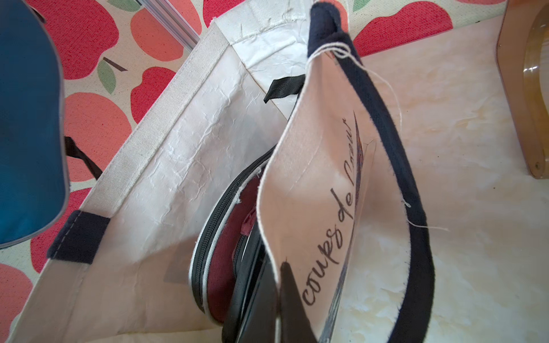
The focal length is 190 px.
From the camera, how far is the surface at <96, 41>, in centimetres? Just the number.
43.5
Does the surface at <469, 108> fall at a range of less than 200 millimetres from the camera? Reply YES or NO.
NO
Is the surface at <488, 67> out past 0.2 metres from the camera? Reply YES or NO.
YES
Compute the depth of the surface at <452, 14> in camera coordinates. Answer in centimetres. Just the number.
35.2
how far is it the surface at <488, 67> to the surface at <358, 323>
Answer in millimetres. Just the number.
382
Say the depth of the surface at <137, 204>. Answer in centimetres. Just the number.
18.0
